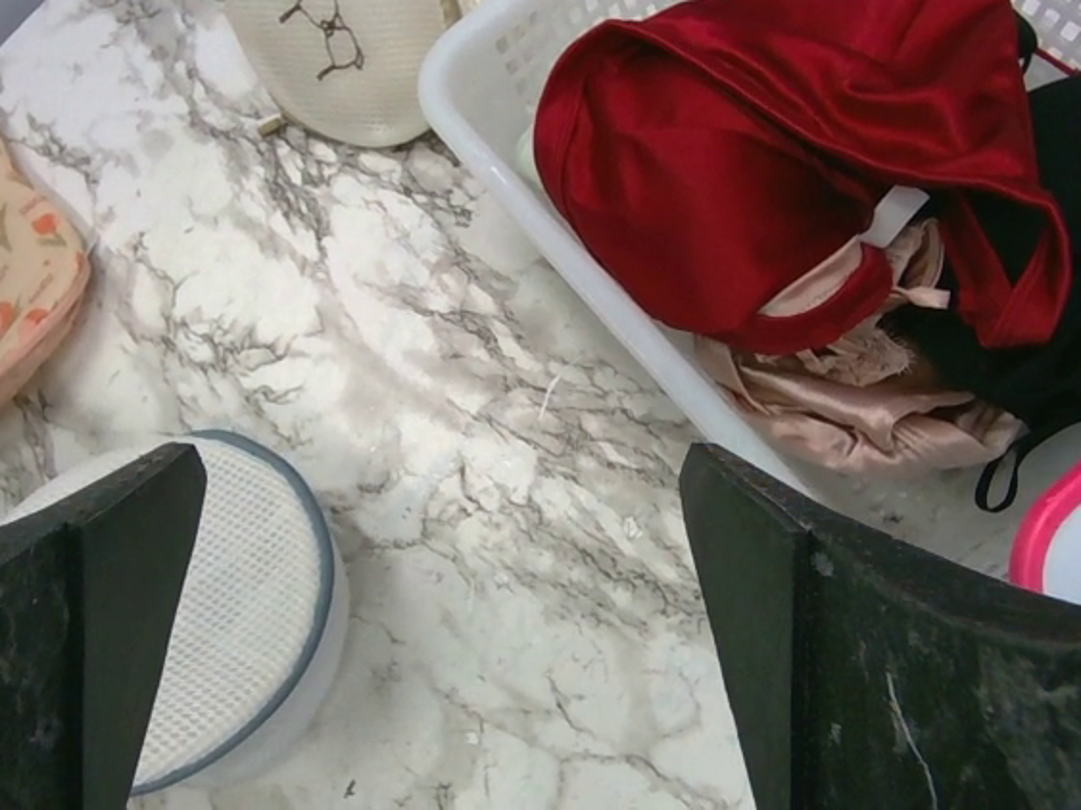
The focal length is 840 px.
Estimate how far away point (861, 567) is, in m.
0.087
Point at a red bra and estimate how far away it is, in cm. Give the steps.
Pixel: (816, 89)
Endpoints: (573, 225), (1030, 129)
Span in pixels = √((1030 - 573)² + (225 - 129)²) = 467 px
Physical span ≈ 16.7 cm
Depth = focal length · physical span / span in pixels = 840 · 16.7 / 467 = 30.0 cm
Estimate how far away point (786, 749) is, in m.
0.101
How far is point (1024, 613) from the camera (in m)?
0.072
